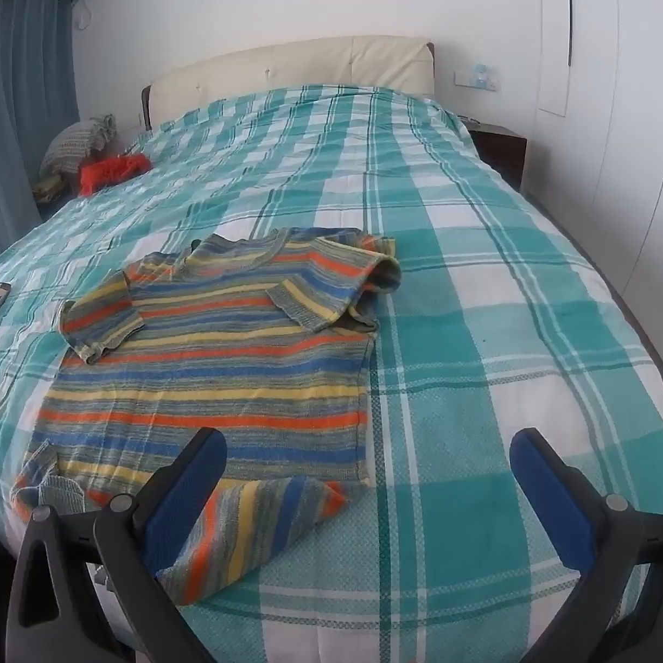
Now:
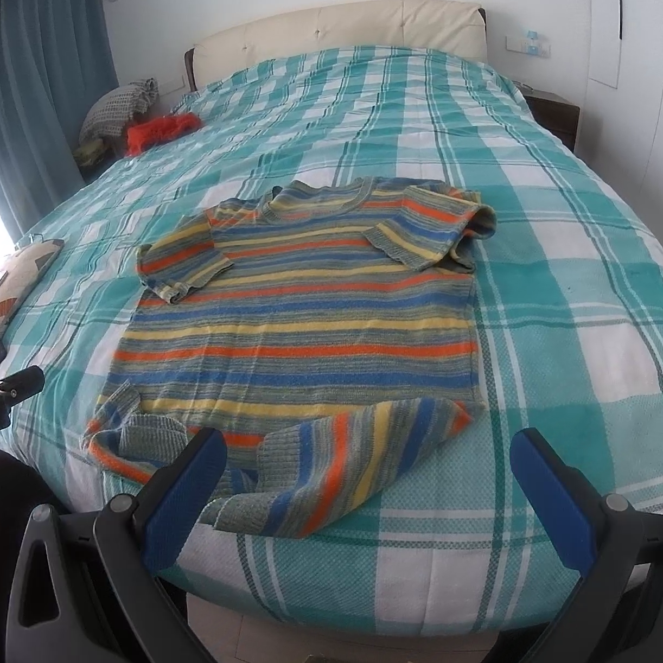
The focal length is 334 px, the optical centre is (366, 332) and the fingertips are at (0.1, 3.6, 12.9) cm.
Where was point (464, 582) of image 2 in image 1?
[355, 658]
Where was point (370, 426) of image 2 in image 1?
[235, 507]
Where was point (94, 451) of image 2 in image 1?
[18, 507]
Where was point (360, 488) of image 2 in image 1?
[233, 565]
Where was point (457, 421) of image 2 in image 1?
[329, 503]
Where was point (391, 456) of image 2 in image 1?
[262, 535]
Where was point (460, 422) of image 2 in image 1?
[335, 504]
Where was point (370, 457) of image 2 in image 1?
[236, 537]
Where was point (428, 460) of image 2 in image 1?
[305, 539]
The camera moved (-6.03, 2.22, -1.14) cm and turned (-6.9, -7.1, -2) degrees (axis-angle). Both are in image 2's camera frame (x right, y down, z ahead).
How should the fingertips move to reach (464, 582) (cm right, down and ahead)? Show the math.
Match in image 1: (355, 658)
Lens distortion: too large to triangulate
Depth by eye ≈ 16.5 cm
Right of the camera ≈ 6.3 cm
Down from the camera ≈ 16.2 cm
From the fingertips = (right, down, depth) − fingertips = (6.3, 16.2, 16.5) − (0.1, 3.6, 12.9) = (6.2, 12.6, 3.6) cm
Between the fingers? no
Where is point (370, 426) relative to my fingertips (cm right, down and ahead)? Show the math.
Match in image 1: (235, 507)
Lens distortion: too large to triangulate
Depth by eye ≈ 19.7 cm
Right of the camera ≈ 0.2 cm
Down from the camera ≈ 5.7 cm
From the fingertips = (right, down, depth) − fingertips = (0.2, 5.7, 19.7) − (0.1, 3.6, 12.9) = (0.1, 2.1, 6.8) cm
Between the fingers? no
